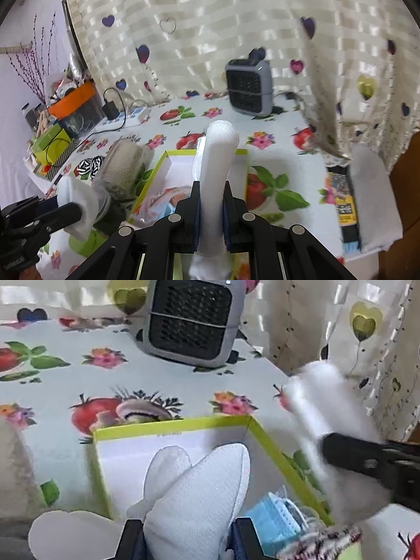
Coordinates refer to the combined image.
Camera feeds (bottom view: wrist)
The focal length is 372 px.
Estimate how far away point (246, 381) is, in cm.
47.4
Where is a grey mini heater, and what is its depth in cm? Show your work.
Location: (193, 320)
Opposite edges: (147, 291), (241, 316)
Span in pixels = √((241 - 147)² + (316 - 291)²) = 97 px
True span ≈ 12.0 cm
Distance from the camera = focal length · true span / span in pixels = 372 · 12.0 / 97 = 46.0 cm
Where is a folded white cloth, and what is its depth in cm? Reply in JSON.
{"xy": [196, 507], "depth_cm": 10.7}
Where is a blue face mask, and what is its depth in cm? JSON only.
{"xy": [277, 514], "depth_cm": 20.2}
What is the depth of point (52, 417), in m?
0.352
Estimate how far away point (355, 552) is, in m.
0.168
